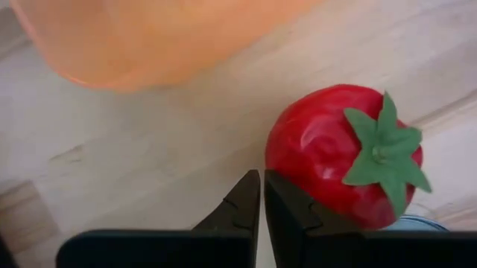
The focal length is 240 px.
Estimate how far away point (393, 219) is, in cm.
9.1
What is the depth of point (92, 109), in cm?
14.3
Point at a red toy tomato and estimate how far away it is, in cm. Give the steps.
Position in the image: (343, 149)
Edges: (290, 106), (414, 188)
Span in pixels = √((414 - 290)² + (188 - 106)²) = 149 px
Physical span ≈ 5.7 cm
Depth = focal length · physical span / span in pixels = 240 · 5.7 / 149 = 9.2 cm
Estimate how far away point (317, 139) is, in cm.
9.0
